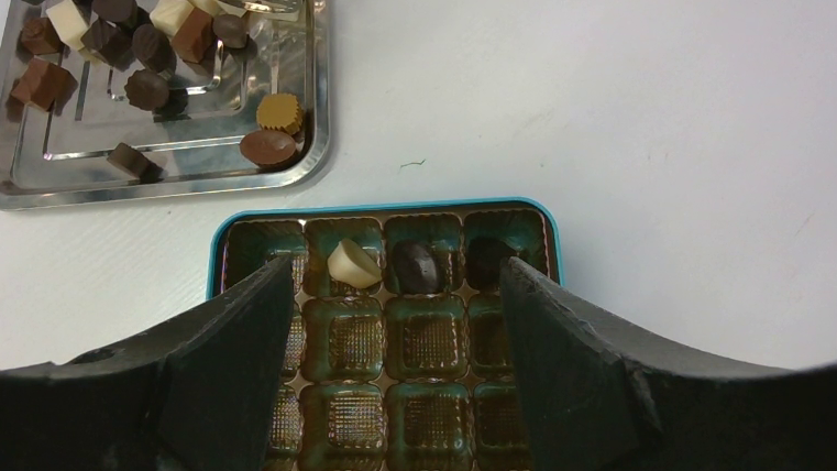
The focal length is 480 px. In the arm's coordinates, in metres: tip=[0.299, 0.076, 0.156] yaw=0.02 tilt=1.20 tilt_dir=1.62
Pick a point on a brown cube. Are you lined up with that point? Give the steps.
Brown cube: pixel (44, 81)
Going straight down, the gripper lands at: (413, 313)
Gap right in the image: about -0.272 m
Gap up in the image: about 0.169 m
Image right, in the arm's axes = (cos(yaw), sin(yaw)) = (cos(0.02), sin(0.02)) = (1.000, 0.020)
Image up, in the arm's axes = (-sin(yaw), cos(yaw)) = (-0.020, 1.000)
Move = gap right * image right + gap up * image up = -0.272 * (1.000, 0.020) + 0.169 * (-0.020, 1.000) = (-0.275, 0.164) m
New position = tip + move = (0.299, 0.076) + (-0.275, 0.164) = (0.024, 0.240) m
Distance to move = sqrt((-0.275)^2 + 0.164^2) = 0.320 m
Lined up (within 0.02 m)? 0.320 >= 0.02, so no
